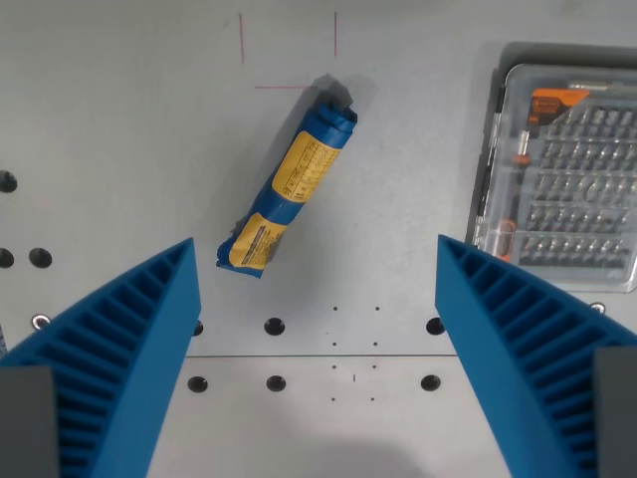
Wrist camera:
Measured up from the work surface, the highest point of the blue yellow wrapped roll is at 37 mm.
